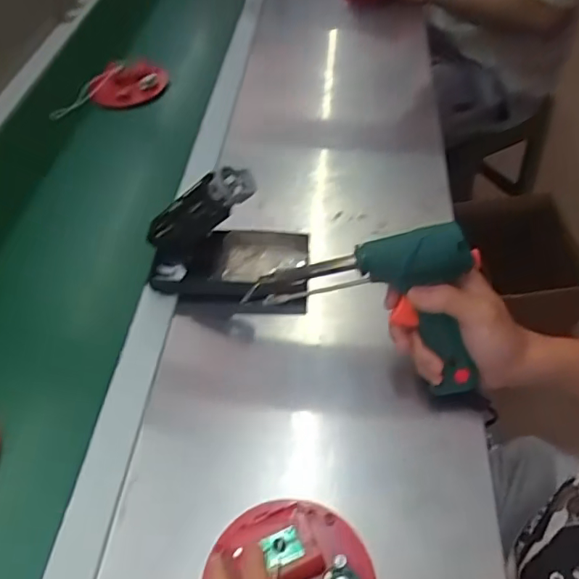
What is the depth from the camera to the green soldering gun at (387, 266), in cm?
43.1
